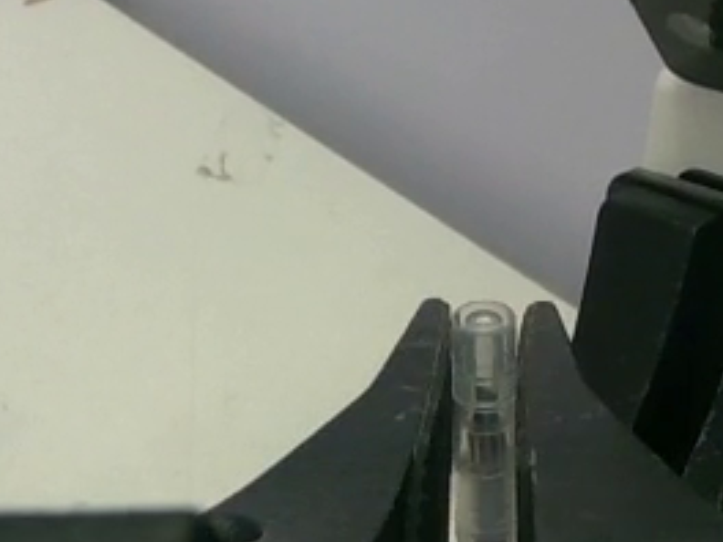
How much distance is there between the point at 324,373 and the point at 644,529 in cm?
59.5

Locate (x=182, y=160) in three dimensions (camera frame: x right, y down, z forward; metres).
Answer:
(-0.125, -0.080, 0.787)

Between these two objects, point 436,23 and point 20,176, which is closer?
point 20,176

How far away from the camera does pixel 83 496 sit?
22.17 inches

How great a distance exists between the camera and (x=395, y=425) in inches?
4.09

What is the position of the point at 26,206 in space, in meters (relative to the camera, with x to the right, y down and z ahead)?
(-0.206, -0.041, 0.708)

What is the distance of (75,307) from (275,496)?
59.0cm

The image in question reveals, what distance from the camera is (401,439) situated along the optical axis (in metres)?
0.10

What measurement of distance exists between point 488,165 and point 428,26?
11.6 cm

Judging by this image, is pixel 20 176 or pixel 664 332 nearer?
pixel 664 332

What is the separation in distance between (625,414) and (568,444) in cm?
10.2

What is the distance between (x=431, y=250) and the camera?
0.79 m

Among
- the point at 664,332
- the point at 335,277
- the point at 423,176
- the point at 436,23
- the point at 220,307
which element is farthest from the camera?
the point at 423,176

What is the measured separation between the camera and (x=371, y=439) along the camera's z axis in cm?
9.9

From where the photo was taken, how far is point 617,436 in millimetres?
97

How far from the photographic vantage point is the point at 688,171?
0.662 ft

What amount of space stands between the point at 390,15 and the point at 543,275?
0.771 feet

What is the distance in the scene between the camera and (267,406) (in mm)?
635

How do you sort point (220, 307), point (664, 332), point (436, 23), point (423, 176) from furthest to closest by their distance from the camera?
point (423, 176)
point (436, 23)
point (220, 307)
point (664, 332)

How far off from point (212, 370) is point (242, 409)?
3.1 cm

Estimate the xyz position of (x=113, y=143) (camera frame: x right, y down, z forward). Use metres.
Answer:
(-0.170, -0.090, 0.779)

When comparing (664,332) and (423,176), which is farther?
(423,176)

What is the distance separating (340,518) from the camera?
81mm
